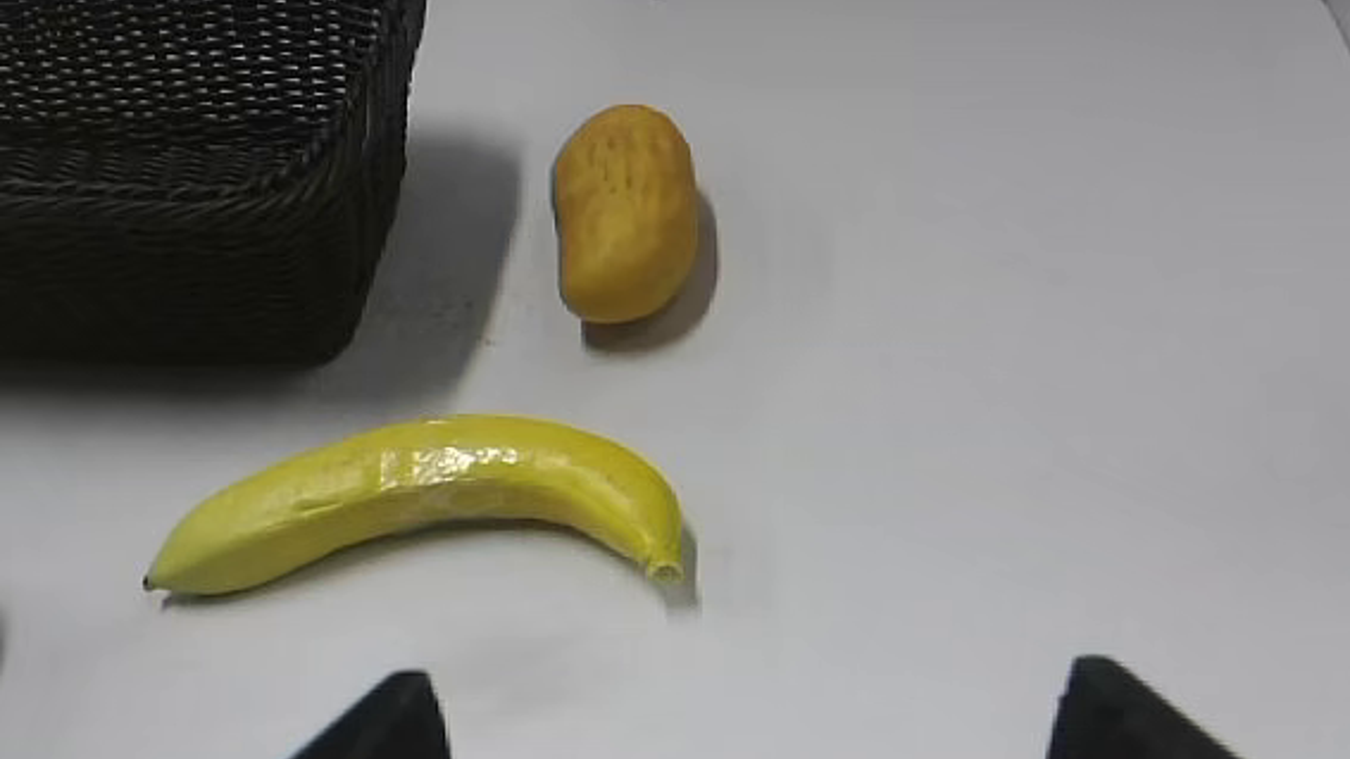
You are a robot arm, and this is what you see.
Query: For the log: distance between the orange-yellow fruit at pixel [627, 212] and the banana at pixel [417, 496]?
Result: 149 mm or so.
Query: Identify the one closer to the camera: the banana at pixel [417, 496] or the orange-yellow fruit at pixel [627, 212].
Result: The banana is closer.
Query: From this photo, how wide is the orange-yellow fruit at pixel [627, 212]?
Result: Close to 61 mm.
